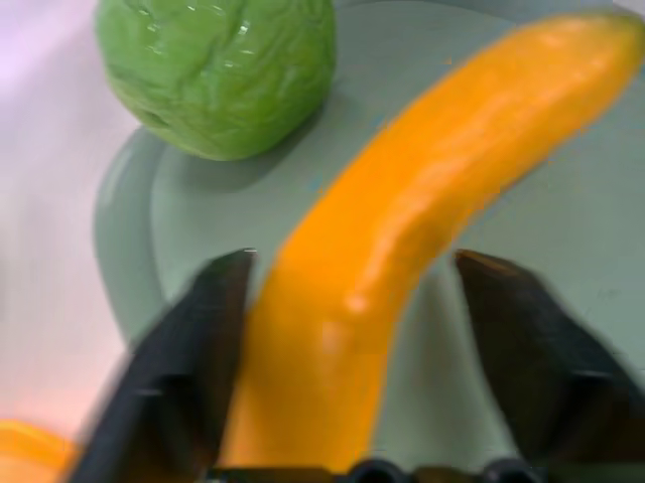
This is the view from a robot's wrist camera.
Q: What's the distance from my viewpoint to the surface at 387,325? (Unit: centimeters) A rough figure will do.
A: 9 cm
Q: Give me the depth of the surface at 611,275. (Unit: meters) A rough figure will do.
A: 0.10 m
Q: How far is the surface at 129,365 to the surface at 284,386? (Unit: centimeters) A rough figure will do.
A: 3 cm
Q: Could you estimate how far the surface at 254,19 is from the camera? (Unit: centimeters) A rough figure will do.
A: 11 cm
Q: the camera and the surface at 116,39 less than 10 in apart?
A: Yes
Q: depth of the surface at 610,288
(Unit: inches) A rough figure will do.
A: 4 in
